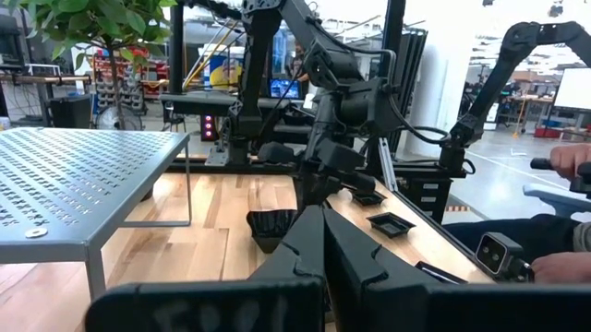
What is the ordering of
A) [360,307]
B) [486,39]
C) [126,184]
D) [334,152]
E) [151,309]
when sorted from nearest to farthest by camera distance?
[151,309] < [360,307] < [126,184] < [334,152] < [486,39]

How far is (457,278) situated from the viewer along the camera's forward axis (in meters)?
0.353

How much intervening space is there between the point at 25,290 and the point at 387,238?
50.4cm

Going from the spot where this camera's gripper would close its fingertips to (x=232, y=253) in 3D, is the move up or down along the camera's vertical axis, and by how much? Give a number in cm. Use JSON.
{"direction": "down", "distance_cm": 11.1}

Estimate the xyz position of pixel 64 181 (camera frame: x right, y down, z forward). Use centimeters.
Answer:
(-20.8, 1.1, 26.3)

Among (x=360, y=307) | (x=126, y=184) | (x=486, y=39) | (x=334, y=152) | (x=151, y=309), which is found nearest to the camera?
(x=151, y=309)

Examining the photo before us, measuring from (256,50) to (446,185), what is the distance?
614 mm

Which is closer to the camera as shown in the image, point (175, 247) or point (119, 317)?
point (119, 317)

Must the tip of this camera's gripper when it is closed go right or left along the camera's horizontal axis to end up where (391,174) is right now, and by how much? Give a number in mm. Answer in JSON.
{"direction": "right", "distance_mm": 221}

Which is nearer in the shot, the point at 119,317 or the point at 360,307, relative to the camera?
the point at 119,317

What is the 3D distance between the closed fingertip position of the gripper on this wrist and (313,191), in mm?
323

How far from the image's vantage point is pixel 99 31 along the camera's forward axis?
0.483 meters

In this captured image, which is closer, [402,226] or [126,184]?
[126,184]

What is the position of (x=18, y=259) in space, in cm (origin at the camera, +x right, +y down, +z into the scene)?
(-16.2, 5.3, 17.2)

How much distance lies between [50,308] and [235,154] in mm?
517

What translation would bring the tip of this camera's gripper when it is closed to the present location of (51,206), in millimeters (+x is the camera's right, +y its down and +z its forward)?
(-191, 8, 107)

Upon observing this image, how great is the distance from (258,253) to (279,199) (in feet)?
0.623

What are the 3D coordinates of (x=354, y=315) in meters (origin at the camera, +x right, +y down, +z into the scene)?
(0.013, 0.034, 0.068)

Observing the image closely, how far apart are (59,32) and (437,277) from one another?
2.205 feet

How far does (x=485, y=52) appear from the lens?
3.639 metres

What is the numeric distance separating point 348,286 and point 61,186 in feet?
0.920

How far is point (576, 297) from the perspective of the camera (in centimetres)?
3.7

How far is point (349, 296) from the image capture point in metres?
0.071

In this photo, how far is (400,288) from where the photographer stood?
48mm

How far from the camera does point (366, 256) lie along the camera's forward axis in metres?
0.070

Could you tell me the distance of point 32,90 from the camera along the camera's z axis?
3.192 metres

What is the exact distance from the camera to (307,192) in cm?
44.0
